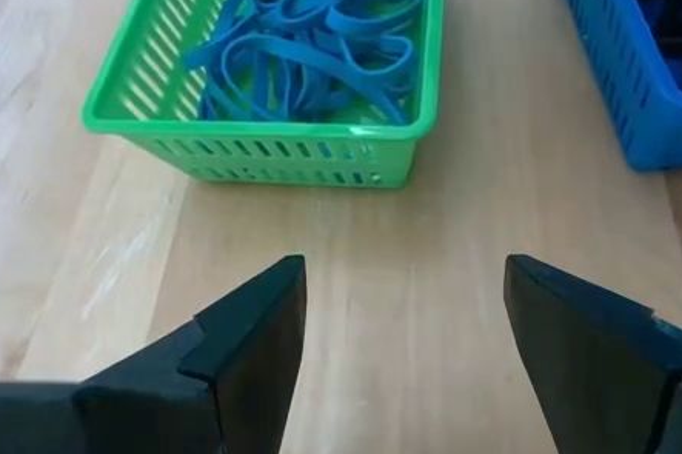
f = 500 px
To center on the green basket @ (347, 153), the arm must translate left.
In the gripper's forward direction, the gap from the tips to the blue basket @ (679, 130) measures 0.05 m.
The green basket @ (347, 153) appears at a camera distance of 0.16 m.
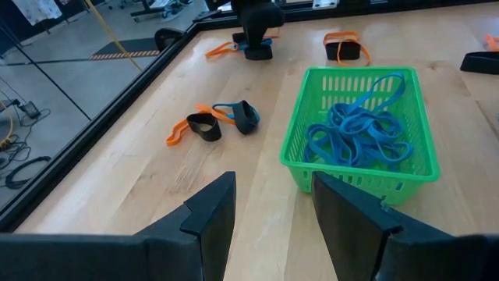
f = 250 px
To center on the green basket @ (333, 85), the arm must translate right.
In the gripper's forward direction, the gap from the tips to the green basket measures 0.21 m.
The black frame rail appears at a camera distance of 0.29 m.
